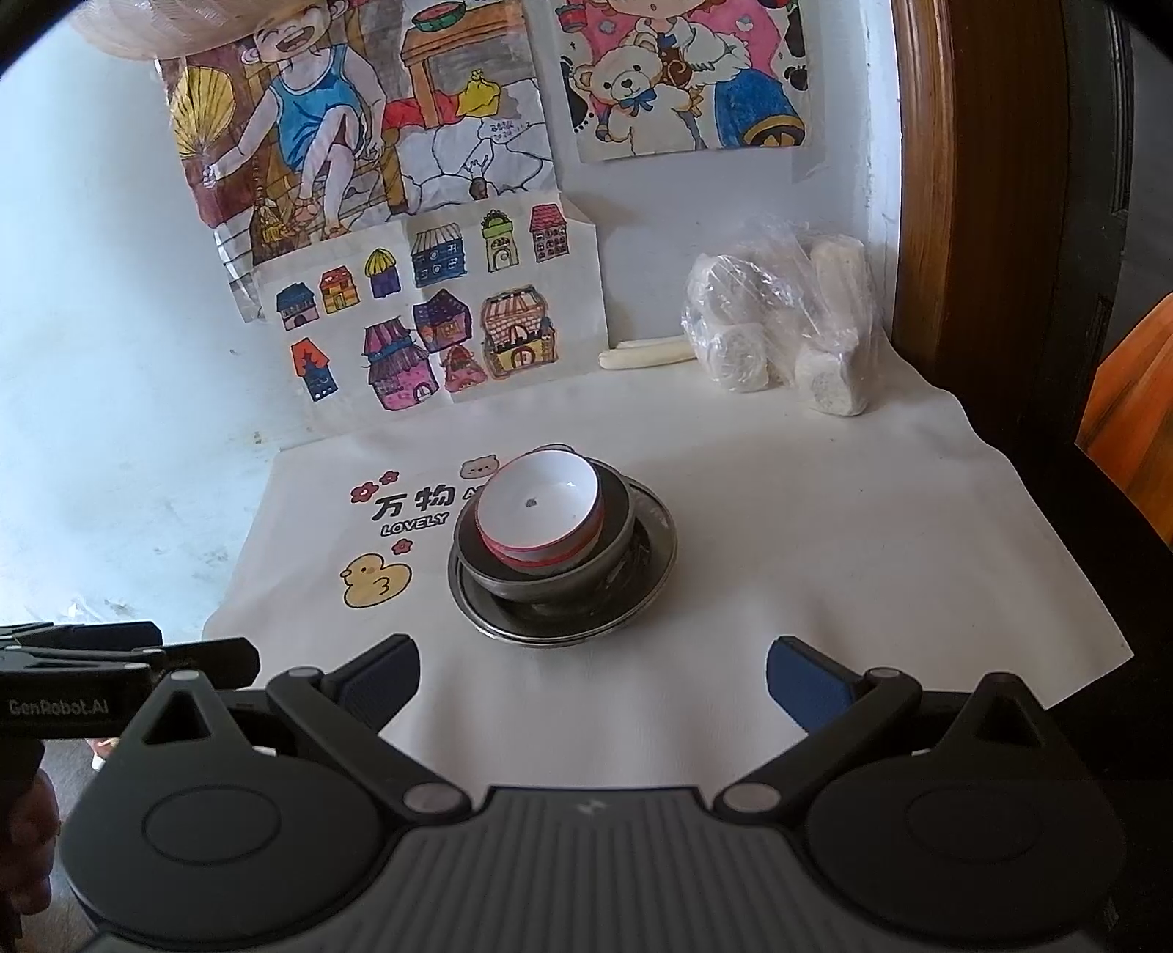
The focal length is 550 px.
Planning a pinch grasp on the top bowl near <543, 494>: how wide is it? 3.5 inches
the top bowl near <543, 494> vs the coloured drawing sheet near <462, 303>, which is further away the coloured drawing sheet
